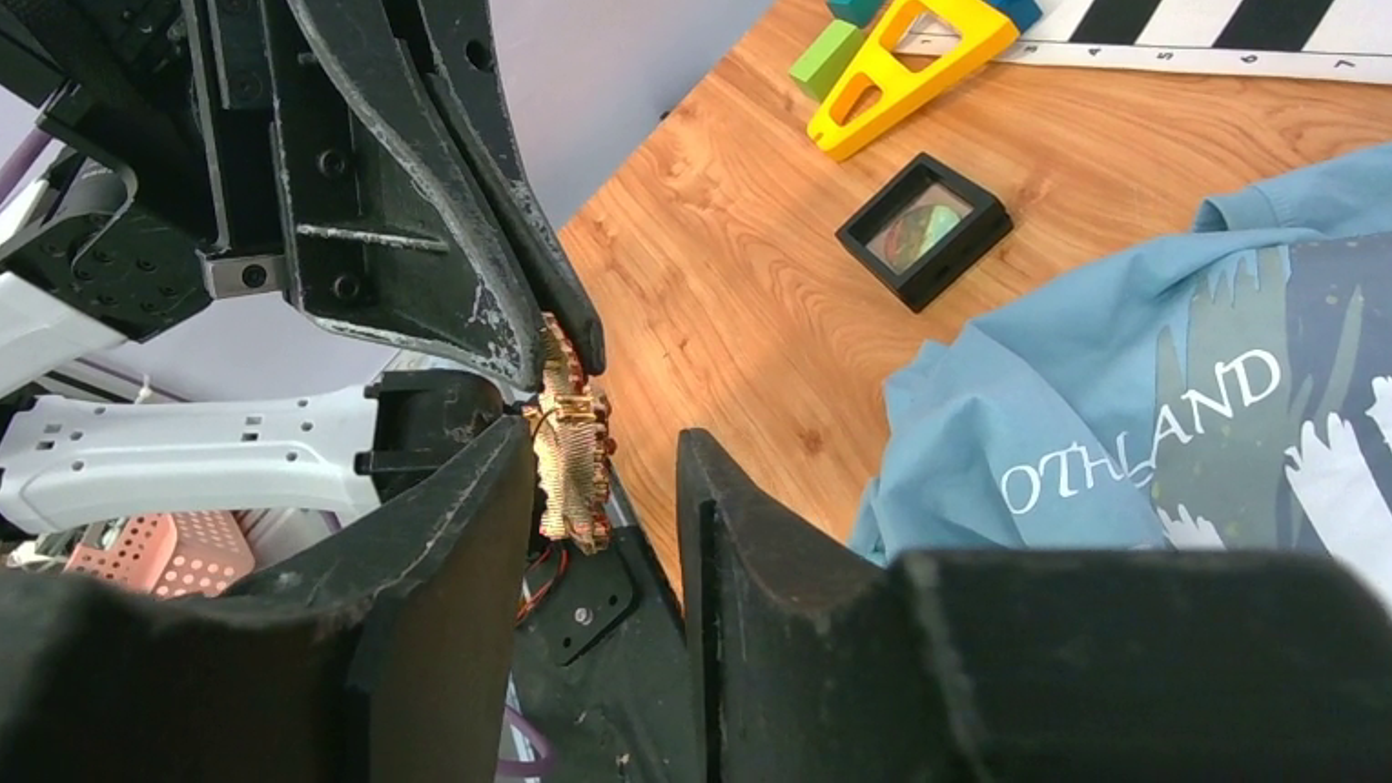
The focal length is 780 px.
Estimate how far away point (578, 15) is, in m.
0.65
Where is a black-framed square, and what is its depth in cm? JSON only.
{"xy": [928, 226], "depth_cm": 42.7}
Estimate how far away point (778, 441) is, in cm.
44.6
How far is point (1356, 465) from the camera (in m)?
0.24
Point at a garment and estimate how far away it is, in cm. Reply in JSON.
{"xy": [1170, 405], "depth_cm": 26.2}
